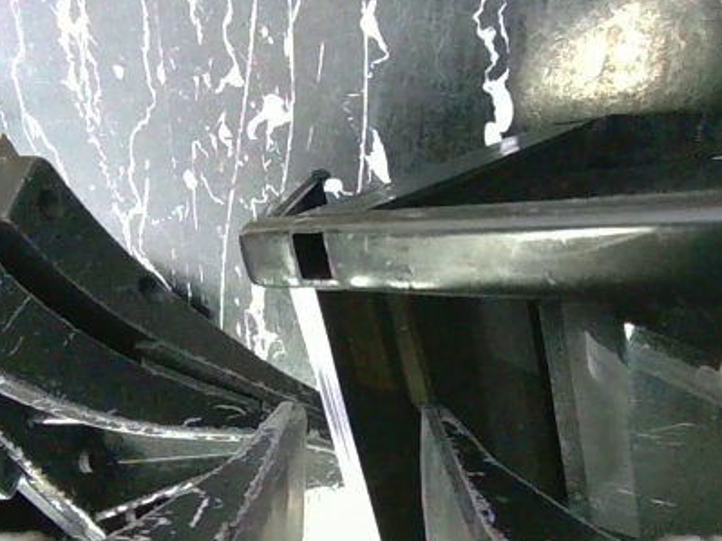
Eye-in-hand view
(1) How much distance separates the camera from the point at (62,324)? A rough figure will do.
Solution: Roughly 149 mm.
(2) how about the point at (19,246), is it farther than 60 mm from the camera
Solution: Yes.
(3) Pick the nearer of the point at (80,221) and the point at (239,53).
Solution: The point at (80,221).
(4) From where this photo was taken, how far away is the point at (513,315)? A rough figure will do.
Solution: Roughly 143 mm.
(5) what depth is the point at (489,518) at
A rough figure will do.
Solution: Roughly 82 mm.
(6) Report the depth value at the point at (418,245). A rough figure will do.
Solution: Roughly 88 mm.
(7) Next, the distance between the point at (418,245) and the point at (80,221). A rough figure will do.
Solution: Roughly 104 mm.
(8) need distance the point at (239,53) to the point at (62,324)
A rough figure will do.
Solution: Roughly 104 mm.
